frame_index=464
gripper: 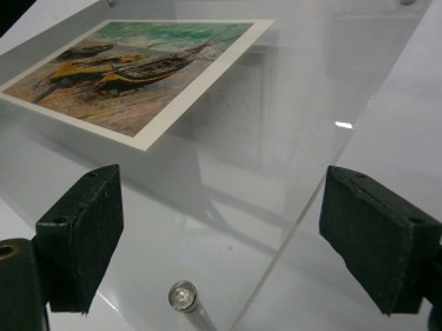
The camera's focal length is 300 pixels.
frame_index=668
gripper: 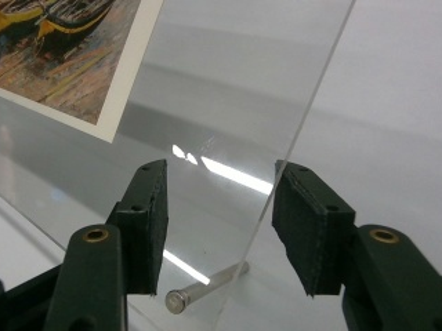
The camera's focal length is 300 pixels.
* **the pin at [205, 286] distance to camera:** 6.2 inches
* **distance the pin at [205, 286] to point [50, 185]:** 5.5 inches
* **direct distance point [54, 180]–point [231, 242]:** 5.6 inches
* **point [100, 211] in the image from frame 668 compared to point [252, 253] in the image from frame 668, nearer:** point [252, 253] in the image from frame 668
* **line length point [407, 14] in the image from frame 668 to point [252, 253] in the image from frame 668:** 11.1 inches
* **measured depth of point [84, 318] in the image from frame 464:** 6.1 inches
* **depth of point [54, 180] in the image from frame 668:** 8.5 inches
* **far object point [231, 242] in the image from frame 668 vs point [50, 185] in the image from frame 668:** point [50, 185] in the image from frame 668
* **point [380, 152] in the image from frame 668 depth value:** 7.8 inches
